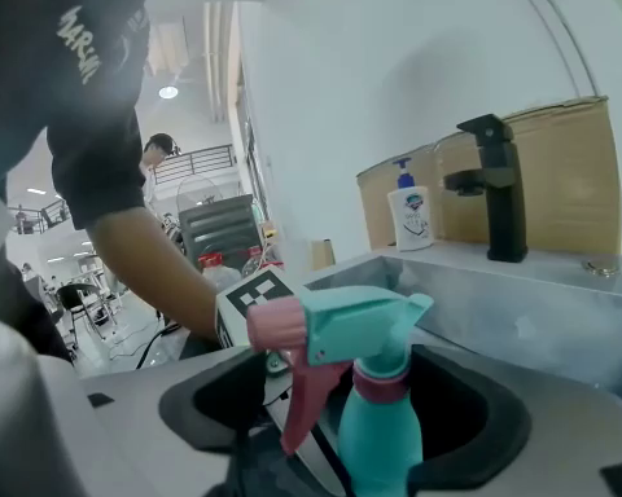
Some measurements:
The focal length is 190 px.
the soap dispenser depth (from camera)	32.1 centimetres
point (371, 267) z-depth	36.0 centimetres
